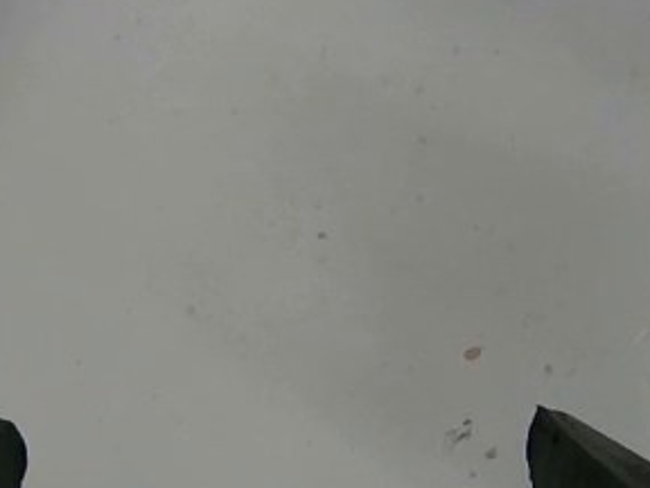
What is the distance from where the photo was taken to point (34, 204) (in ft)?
1.225

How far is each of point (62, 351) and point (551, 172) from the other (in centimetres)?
19.5

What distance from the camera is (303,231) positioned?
0.324 meters

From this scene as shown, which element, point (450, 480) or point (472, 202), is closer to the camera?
point (450, 480)

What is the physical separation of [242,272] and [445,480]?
0.106 m

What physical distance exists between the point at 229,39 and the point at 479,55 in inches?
4.05

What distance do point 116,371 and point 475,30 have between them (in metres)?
0.181

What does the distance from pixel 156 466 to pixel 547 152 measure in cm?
17.4

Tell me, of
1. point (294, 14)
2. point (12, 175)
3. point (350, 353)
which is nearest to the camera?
point (350, 353)

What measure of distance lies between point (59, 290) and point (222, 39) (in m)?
0.120

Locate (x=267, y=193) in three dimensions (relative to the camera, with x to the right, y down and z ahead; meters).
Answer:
(-0.022, -0.018, 0.335)

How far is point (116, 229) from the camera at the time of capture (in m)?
0.354

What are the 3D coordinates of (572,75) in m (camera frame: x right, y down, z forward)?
(0.083, -0.056, 0.307)

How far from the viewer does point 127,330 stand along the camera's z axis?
0.337 meters

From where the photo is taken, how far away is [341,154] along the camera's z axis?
1.079 ft

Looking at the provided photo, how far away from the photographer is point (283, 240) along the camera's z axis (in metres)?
0.326

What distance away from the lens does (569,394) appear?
0.274m

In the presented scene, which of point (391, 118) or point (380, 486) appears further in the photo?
point (391, 118)

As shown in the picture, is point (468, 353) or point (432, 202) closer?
point (468, 353)

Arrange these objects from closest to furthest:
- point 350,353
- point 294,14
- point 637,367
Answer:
point 637,367
point 350,353
point 294,14

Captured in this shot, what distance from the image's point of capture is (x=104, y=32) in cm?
38.9

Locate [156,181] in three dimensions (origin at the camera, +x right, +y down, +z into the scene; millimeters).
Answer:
(-67, -24, 355)

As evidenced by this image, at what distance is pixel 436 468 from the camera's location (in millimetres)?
280
